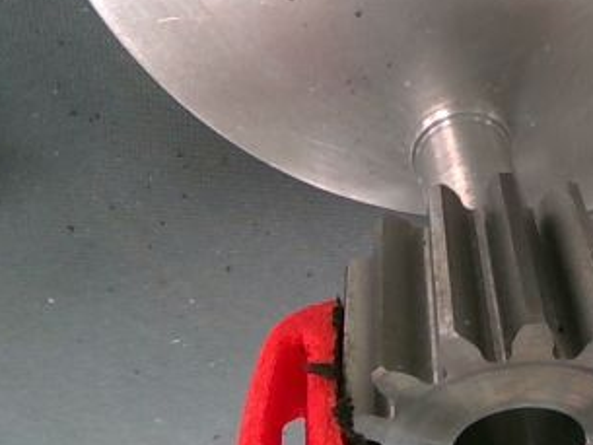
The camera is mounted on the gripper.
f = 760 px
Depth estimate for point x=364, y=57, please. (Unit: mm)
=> The camera is 113 millimetres from point x=364, y=57.
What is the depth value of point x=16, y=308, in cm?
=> Its depth is about 16.0 centimetres.
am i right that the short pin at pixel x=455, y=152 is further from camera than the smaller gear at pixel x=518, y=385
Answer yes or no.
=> yes
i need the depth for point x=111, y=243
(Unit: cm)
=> It's about 14.8 centimetres away.
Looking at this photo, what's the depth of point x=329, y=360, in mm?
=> Close to 86 millimetres.
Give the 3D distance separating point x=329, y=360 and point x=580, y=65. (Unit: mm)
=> 63 millimetres or so.
